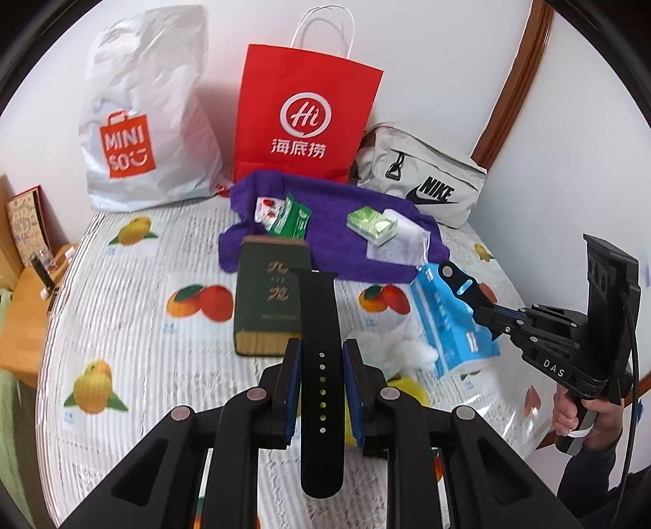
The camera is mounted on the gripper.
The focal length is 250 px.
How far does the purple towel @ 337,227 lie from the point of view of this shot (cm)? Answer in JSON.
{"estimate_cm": 41.7}
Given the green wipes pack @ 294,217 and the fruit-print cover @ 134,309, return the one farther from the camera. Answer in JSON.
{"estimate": "green wipes pack"}
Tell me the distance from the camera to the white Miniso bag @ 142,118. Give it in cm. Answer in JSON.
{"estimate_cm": 20.2}
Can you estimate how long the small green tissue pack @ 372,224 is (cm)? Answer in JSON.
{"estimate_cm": 7.9}
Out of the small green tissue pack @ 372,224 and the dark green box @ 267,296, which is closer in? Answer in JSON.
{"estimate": "dark green box"}
